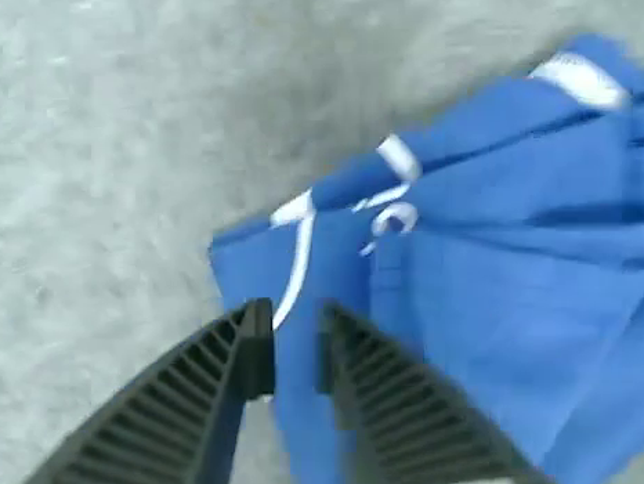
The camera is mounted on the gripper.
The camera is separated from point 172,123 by 24 cm.
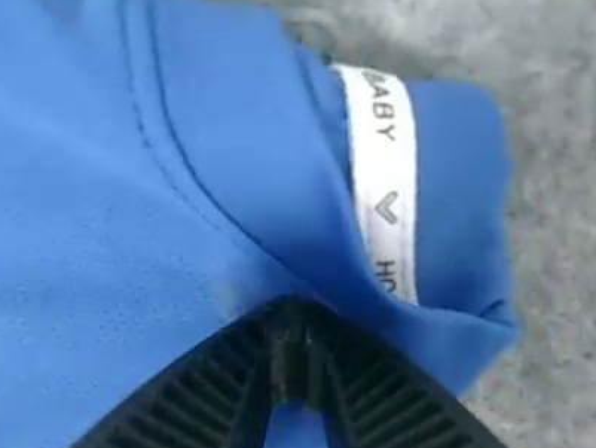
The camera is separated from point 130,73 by 10 cm.
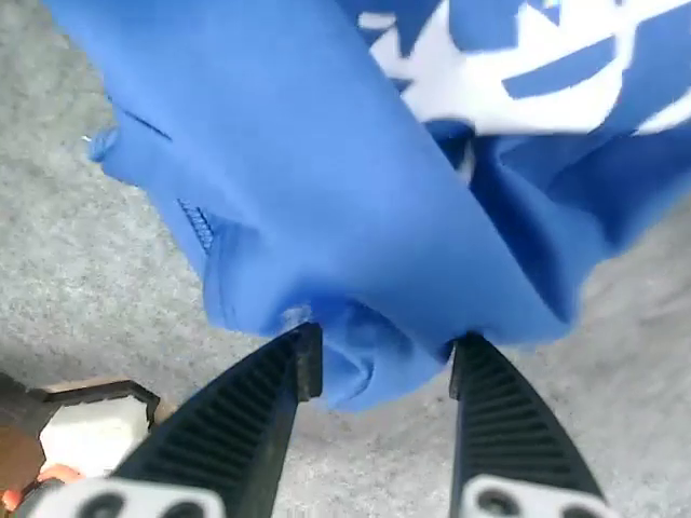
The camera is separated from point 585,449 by 23 cm.
